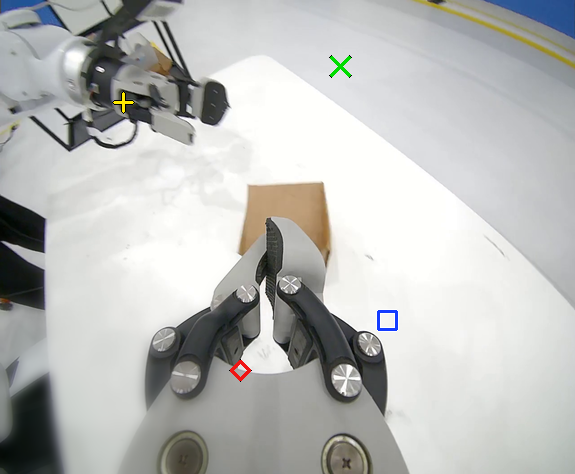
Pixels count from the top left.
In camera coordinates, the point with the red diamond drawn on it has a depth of 6.1 cm.
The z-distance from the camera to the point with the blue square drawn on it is 22.9 cm.
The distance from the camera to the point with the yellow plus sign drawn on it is 23.6 cm.
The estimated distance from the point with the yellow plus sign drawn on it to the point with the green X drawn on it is 192.8 cm.
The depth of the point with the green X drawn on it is 160.1 cm.
